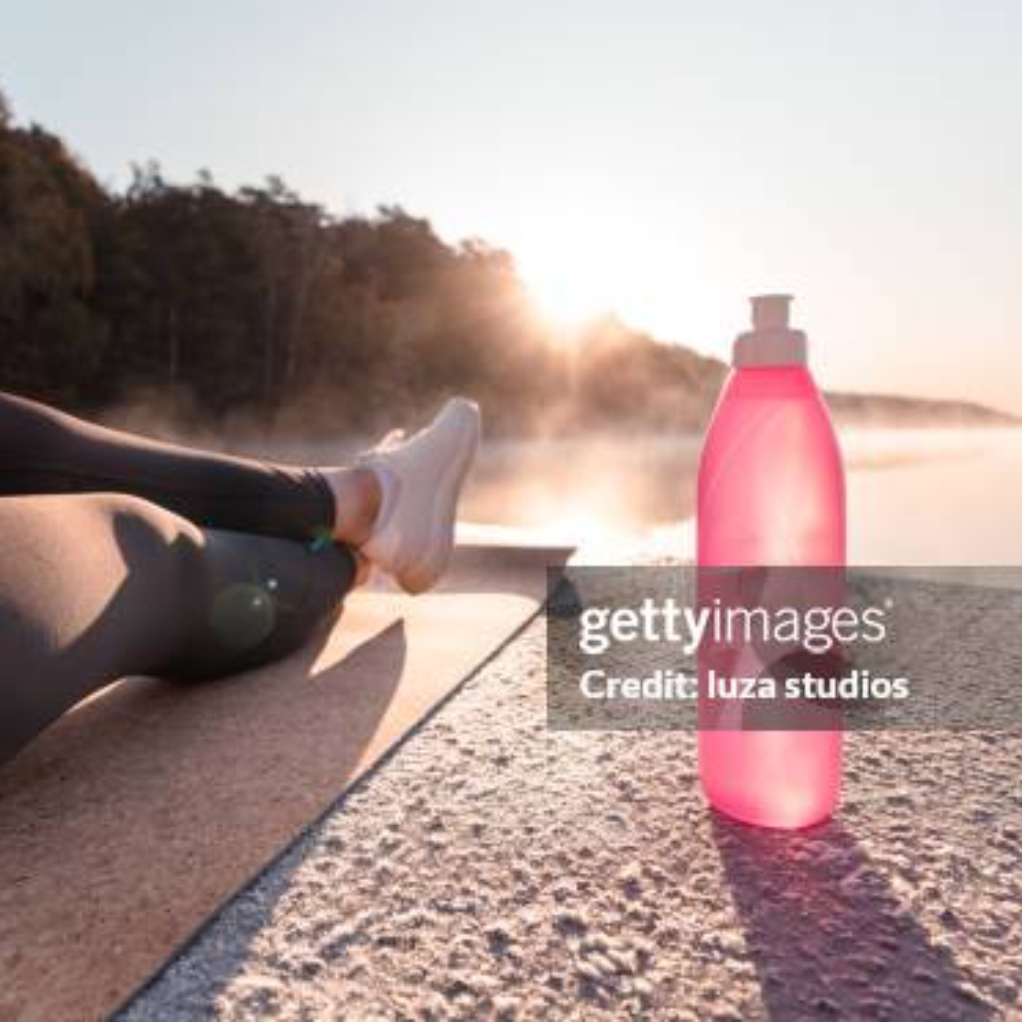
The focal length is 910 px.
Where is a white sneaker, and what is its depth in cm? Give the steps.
Location: (421, 495)
Edge pixels: (396, 581), (451, 399)
Apparent span = √((451 − 396)² + (581 − 399)²) = 190 px
True span ≈ 19.4 cm
Depth = focal length × true span ÷ apparent span = 910 × 19.4 ÷ 190 = 92.9 cm
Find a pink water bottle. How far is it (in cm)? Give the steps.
Location: (770, 526)
Edge pixels: (770, 295), (770, 822)
Apparent span = 822 − 295 = 527 px
True span ≈ 28.4 cm
Depth = focal length × true span ÷ apparent span = 910 × 28.4 ÷ 527 = 49.0 cm
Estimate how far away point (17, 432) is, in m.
0.681
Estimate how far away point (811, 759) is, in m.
0.488
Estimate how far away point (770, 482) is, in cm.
48.6
